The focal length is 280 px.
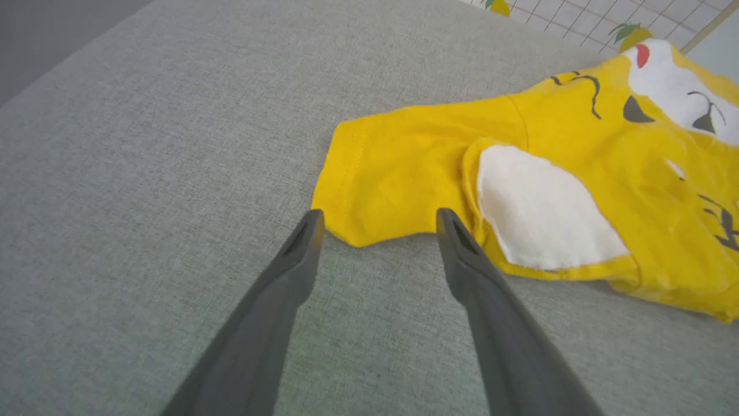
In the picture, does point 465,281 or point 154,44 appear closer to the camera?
point 465,281

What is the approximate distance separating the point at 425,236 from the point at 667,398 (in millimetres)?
141

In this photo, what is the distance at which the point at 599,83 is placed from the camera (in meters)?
0.198

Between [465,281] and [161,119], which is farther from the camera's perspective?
[161,119]

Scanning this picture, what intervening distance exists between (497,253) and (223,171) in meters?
0.147

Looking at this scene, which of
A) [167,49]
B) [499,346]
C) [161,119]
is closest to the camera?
[499,346]

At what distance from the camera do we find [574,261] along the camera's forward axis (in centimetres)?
12.3

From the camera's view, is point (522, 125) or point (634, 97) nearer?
point (522, 125)

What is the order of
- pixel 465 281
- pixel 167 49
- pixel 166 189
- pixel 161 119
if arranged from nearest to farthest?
pixel 465 281 → pixel 166 189 → pixel 161 119 → pixel 167 49

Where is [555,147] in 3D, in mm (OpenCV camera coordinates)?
(114, -31, 170)

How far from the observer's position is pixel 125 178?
146 millimetres

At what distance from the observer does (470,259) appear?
83 mm

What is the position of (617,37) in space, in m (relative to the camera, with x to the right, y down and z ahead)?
(0.590, -0.378, 0.640)

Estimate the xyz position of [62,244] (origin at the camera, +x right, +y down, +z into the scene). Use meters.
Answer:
(-0.147, 0.023, 0.128)

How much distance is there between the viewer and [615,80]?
20.4 centimetres

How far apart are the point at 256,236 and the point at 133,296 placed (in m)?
0.057

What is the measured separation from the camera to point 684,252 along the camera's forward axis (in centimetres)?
13.0

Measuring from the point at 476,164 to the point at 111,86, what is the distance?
232 millimetres

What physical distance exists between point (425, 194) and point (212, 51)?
0.611ft

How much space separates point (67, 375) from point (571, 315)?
22.6 cm

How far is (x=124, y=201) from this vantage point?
14.0 cm

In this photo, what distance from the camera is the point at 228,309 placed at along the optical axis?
0.400ft

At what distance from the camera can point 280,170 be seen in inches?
6.12
